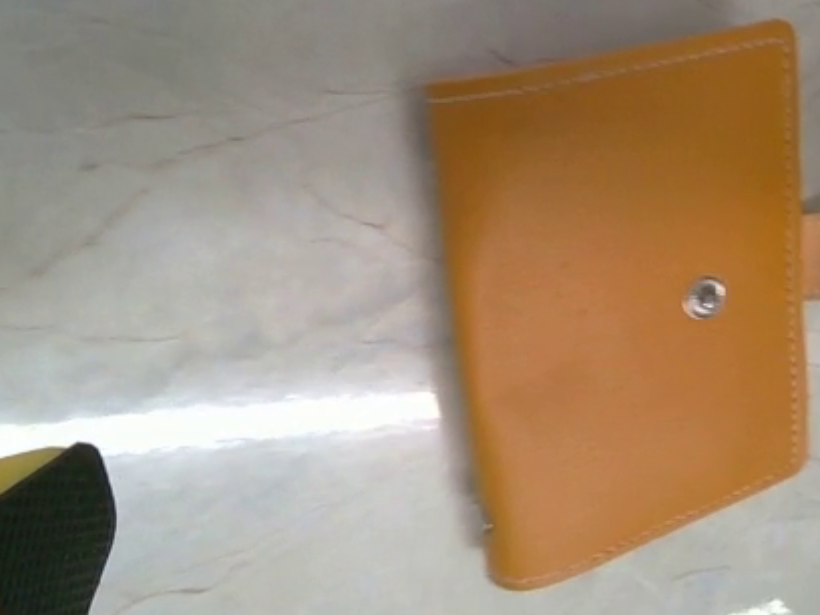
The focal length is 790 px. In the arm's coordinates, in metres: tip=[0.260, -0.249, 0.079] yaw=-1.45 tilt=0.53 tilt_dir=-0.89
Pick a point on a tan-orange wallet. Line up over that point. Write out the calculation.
Tan-orange wallet: at (620, 189)
Spot straight below the gripper: (348, 327)
Offset right in the image ≈ 0.047 m
Offset up in the image ≈ 0.024 m
Image right, in the arm's axes = (cos(yaw), sin(yaw)) = (cos(-1.45), sin(-1.45)) = (0.121, -0.993)
Image up, in the arm's axes = (-sin(yaw), cos(yaw)) = (0.993, 0.121)
Move = offset right × image right + offset up × image up = 0.047 × (0.121, -0.993) + 0.024 × (0.993, 0.121) = (0.030, -0.044) m
Goal = tip + move = (0.260, -0.249) + (0.030, -0.044) = (0.290, -0.293) m
Length of the move = √(0.030² + (-0.044)²) = 0.053 m
Lined up before the move (within 0.02 m)? 0.053 ≥ 0.02, so no
